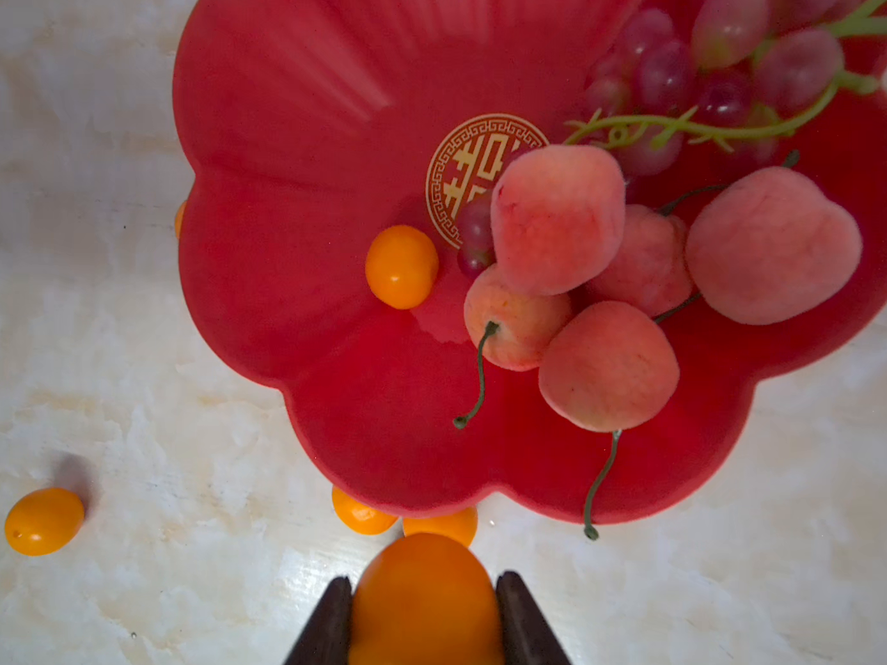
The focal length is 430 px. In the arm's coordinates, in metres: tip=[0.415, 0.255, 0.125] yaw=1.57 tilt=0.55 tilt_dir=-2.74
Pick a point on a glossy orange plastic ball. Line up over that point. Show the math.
Glossy orange plastic ball: pixel (427, 644)
Where the gripper would land: (421, 597)
Gap right in the image ≈ 0.006 m
Gap up in the image ≈ 0.002 m
Image right, in the arm's axes = (cos(yaw), sin(yaw)) = (cos(1.57), sin(1.57)) = (0.001, 1.000)
Image up, in the arm's axes = (-sin(yaw), cos(yaw)) = (-1.000, 0.001)
Move = gap right × image right + gap up × image up = 0.006 × (0.001, 1.000) + 0.002 × (-1.000, 0.001) = (-0.002, 0.006) m
New position = tip + move = (0.415, 0.255) + (-0.002, 0.006) = (0.413, 0.261) m
Distance to move = √((-0.002)² + 0.006²) = 0.006 m
Lined up already (within 0.02 m)? 0.006 < 0.02, so yes
